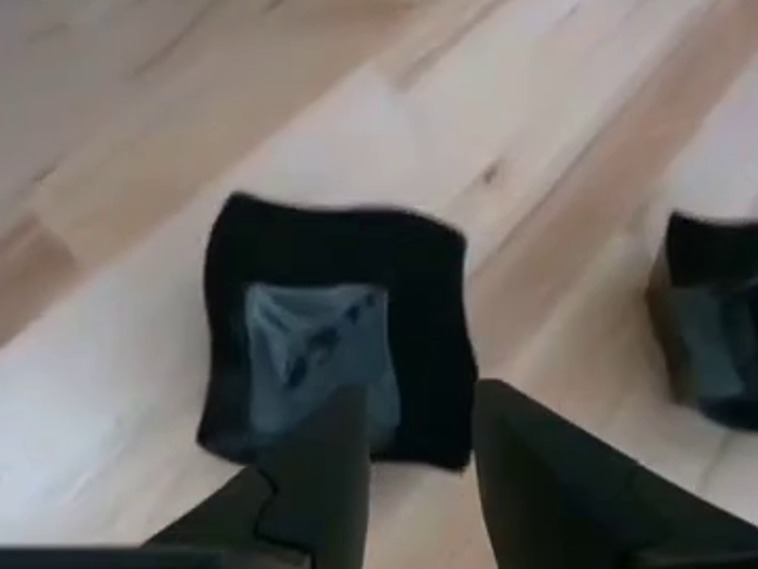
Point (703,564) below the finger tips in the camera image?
yes

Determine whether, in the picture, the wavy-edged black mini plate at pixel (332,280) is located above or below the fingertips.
above

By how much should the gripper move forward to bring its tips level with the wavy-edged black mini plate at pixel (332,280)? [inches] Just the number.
5.1

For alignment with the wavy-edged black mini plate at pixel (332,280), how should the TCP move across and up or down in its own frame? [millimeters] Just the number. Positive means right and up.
(-21, -21)

